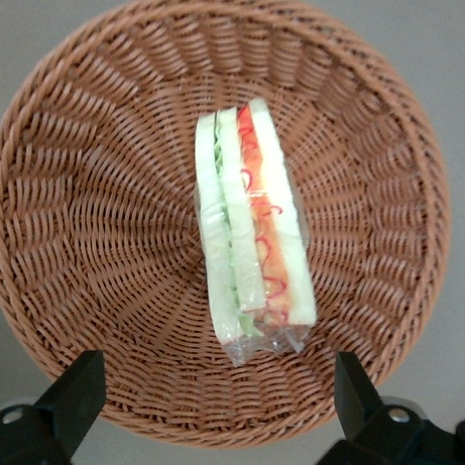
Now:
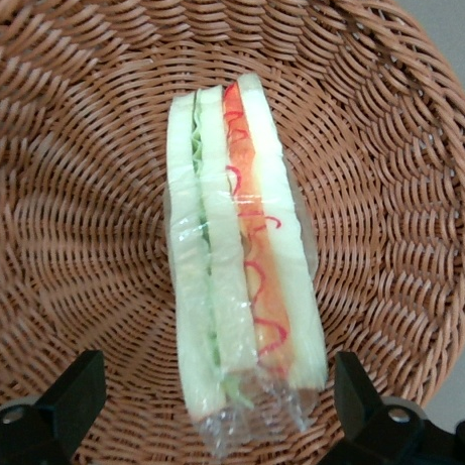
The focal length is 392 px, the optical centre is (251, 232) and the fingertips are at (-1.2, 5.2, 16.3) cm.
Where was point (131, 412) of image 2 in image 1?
[162, 373]
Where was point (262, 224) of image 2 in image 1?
[268, 211]
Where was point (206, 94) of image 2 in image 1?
[224, 114]
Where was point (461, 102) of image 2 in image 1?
[422, 118]
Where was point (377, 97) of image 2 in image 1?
[359, 115]
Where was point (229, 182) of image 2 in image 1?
[243, 180]
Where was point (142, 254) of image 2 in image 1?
[172, 242]
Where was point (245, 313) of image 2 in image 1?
[257, 269]
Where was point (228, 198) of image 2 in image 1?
[243, 192]
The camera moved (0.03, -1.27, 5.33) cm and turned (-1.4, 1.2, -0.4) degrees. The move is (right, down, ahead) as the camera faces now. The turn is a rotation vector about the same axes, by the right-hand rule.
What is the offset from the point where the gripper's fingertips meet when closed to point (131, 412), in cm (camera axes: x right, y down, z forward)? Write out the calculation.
Same point in image 1: (162, 373)
Lens distortion: small
Without the rotation = (162, 373) rotated by (1.4, -1.2, 0.4) degrees = (153, 362)
Shift in y = 362 - 412 = -50 px
Pixels from centre = 362 - 232 = 130 px
Depth = (focal length · move down - pixels from centre · move ahead) / shift = (392 · (-1.27) - 130 · 5.33) / (-50) = (-497.84 - 692.9) / (-50) = -1190.74 / (-50) = 23.8 cm
Right of the camera = (x - centre x) · depth / focal length = (131 - 251) · 23.8 / 392 = -7.3 cm
Down from the camera = (y - centre y) · depth / focal length = (412 - 232) · 23.8 / 392 = 10.9 cm
From the fingertips = (right, down, depth) - fingertips = (-7.3, 10.9, 23.8) - (-1.2, 5.2, 16.3) = (-6.1, 5.7, 7.5) cm
Between the fingers? no
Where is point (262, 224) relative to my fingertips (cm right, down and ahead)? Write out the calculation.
Same point in image 1: (268, 211)
Lens distortion: small
Without the rotation = (268, 211) rotated by (1.4, -1.2, 0.4) degrees = (260, 201)
Shift in y = 201 - 224 = -23 px
Pixels from centre = 201 - 232 = -31 px
Depth = (focal length · move down - pixels from centre · move ahead) / shift = (392 · (-1.27) - (-31) · 5.33) / (-23) = (-497.84 - (-165.23)) / (-23) = -332.61 / (-23) = 14.5 cm
Right of the camera = (x - centre x) · depth / focal length = (262 - 251) · 14.5 / 392 = 0.4 cm
Down from the camera = (y - centre y) · depth / focal length = (224 - 232) · 14.5 / 392 = -0.3 cm
From the fingertips = (right, down, depth) - fingertips = (0.4, -0.3, 14.5) - (-1.2, 5.2, 16.3) = (1.6, -5.5, -1.8) cm
Between the fingers? no
